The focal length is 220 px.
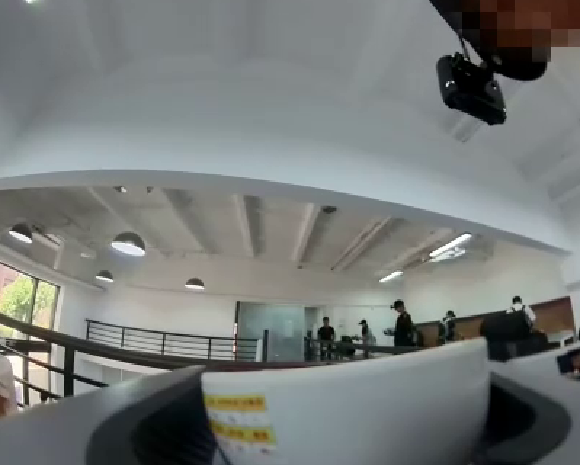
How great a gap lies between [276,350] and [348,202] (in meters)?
5.817

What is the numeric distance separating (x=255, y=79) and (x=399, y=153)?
63.44 inches

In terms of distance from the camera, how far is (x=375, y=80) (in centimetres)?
209.1

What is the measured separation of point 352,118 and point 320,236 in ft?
12.565

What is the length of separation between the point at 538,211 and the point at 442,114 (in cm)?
219.4

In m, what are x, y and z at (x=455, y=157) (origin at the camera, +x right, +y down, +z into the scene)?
(1.885, -0.947, 2.072)

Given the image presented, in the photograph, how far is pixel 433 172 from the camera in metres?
1.885

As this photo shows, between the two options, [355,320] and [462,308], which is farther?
[355,320]

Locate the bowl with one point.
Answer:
(364, 455)

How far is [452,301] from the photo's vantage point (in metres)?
4.688

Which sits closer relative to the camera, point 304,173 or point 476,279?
point 304,173

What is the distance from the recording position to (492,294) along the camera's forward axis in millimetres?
3661

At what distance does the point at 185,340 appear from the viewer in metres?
5.695

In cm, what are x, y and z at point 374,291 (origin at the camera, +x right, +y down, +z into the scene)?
(252.3, 178.0, 611.4)

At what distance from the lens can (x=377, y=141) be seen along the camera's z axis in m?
1.918

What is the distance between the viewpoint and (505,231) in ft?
5.713

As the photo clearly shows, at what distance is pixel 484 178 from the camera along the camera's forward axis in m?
2.045

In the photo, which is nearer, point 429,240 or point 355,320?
point 429,240
